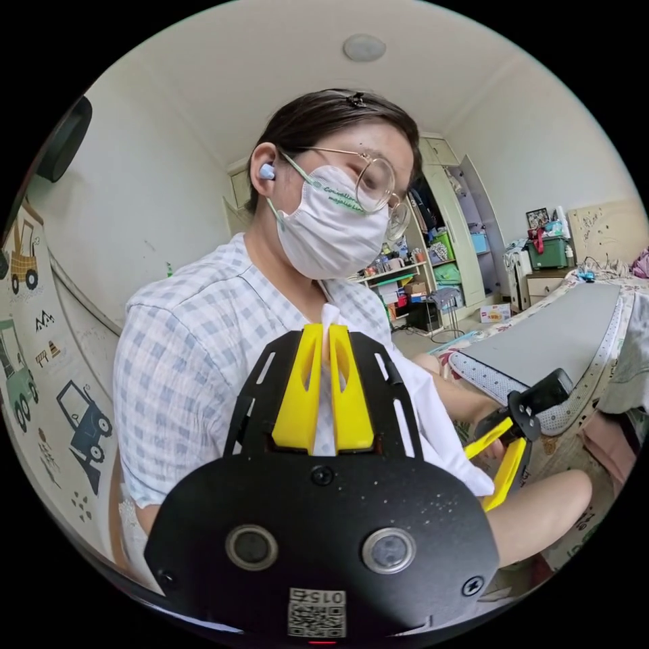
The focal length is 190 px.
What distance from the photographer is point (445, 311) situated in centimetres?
321.2

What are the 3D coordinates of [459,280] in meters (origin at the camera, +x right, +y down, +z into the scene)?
(2.747, -1.012, 3.110)

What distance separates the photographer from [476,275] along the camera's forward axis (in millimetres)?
3044

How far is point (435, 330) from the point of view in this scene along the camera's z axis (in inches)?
124.05

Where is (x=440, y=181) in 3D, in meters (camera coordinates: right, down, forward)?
(2.466, -3.064, 2.730)

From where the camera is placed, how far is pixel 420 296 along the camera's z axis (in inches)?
128.05

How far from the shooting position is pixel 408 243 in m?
3.39

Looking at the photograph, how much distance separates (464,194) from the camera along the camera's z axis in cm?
290.2

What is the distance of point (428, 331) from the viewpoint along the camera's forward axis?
10.348 ft

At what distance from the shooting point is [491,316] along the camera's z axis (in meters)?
2.52

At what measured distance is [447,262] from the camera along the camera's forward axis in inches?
122.95

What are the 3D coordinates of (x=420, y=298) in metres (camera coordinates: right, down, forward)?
(1.876, -0.617, 3.239)
